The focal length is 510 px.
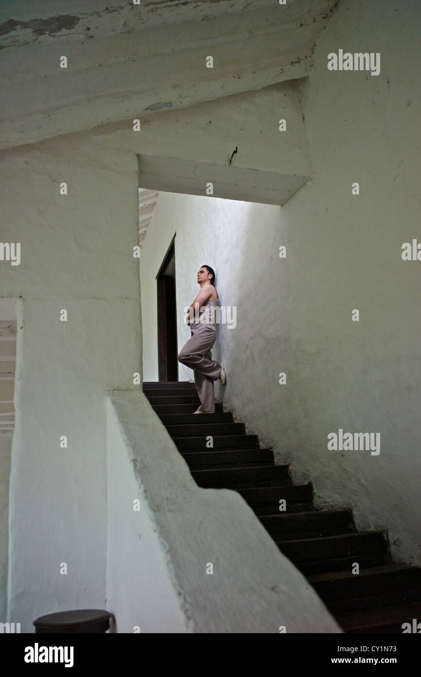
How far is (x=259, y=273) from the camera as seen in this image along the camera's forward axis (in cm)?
498

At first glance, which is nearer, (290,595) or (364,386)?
(290,595)

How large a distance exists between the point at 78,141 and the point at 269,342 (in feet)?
7.68

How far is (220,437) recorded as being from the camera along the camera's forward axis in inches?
172

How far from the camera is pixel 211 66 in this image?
3.42 metres

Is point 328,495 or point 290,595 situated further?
point 328,495

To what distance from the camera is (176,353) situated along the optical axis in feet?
31.9

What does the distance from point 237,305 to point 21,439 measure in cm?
310

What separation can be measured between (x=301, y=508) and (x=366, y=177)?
91.2 inches

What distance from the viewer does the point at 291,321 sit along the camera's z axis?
4.27 metres

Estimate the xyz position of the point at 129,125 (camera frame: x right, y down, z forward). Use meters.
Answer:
(-0.56, -1.49, 3.58)

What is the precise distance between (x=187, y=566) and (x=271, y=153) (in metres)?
3.18

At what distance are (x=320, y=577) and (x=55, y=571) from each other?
144 cm

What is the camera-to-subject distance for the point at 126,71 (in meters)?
3.03

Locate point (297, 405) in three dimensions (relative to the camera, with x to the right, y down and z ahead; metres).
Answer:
(0.70, 0.54, 4.14)

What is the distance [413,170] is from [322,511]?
2234mm

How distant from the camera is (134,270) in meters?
3.39

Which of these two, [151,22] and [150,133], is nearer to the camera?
[151,22]

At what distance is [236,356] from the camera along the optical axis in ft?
18.1

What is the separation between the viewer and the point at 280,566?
1.85 metres

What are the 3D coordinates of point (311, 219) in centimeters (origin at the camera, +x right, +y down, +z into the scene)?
(79, -92, 400)
